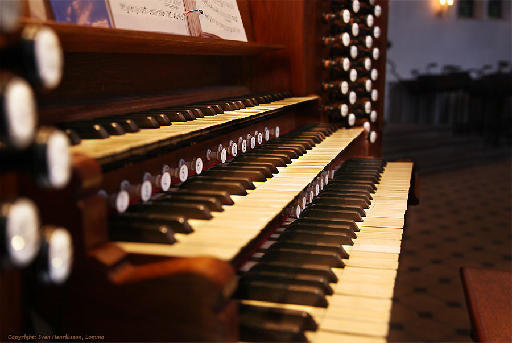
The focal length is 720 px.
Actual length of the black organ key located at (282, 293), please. 0.085 m
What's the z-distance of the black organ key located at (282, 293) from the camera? 0.683 m
